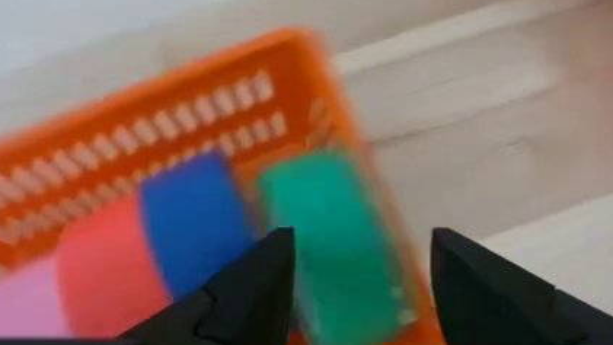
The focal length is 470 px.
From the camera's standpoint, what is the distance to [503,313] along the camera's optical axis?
0.071 meters

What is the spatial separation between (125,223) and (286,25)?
0.127 metres

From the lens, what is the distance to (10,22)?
0.759 feet

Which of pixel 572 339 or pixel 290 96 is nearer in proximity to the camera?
pixel 572 339

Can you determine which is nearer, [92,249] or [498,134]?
[92,249]

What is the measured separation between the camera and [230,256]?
0.393ft

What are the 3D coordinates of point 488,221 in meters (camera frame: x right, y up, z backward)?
(0.070, -0.019, -0.180)

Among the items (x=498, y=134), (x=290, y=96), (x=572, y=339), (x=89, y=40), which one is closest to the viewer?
(x=572, y=339)

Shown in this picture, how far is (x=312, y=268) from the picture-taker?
0.121 m

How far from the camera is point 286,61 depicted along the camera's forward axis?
0.504 ft

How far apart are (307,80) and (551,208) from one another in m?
0.106

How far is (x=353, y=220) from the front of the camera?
0.124 metres

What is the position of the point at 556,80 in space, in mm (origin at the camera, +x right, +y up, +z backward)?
(105, 39, -194)

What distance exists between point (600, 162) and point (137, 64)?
0.202m

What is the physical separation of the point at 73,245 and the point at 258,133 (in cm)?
7.5

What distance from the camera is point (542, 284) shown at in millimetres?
75

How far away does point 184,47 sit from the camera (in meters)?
0.217

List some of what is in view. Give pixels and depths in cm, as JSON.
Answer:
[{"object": "pink roll", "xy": [8, 316], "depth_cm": 12.0}, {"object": "green roll", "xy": [329, 211], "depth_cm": 12.5}, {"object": "red roll", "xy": [109, 272], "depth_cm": 11.8}, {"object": "blue roll", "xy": [195, 211], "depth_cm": 12.4}]
